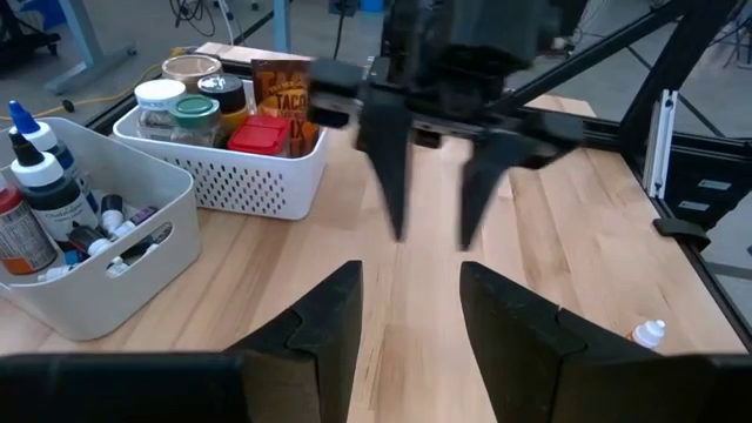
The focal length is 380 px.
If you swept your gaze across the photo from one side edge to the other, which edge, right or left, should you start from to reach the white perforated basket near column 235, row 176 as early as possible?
left

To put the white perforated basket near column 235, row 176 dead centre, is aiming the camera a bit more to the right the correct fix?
no

